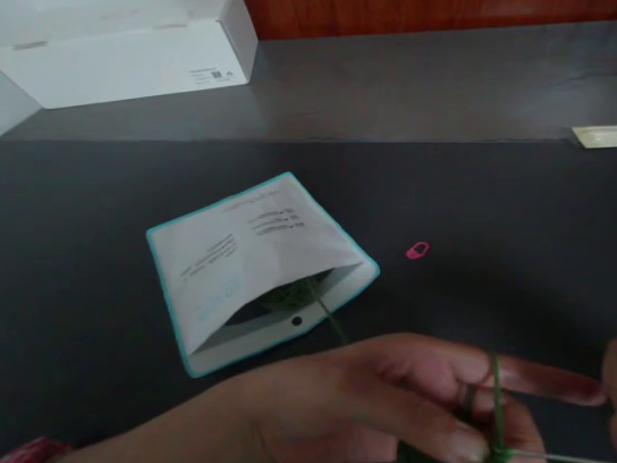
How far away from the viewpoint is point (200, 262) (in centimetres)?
30.9

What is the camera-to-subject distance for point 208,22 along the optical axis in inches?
17.07

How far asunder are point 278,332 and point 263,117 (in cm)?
35.3

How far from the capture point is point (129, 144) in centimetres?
48.3

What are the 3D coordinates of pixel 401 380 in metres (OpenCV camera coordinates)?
(0.042, 0.086, 0.175)

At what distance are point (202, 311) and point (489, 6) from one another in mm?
733

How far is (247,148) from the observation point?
1.439 feet

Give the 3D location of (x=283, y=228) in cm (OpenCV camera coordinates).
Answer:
(-1.9, -0.4, 29.5)

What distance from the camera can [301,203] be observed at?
0.323 m

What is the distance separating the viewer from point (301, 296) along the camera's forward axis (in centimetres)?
26.8

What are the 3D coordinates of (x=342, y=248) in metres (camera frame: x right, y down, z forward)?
(0.026, 0.015, 0.273)

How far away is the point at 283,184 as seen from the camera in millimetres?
353

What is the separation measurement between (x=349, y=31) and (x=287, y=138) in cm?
41.0

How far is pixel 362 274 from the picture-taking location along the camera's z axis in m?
0.264

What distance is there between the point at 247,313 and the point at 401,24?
0.693 meters

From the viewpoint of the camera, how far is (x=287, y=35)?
64.5 cm
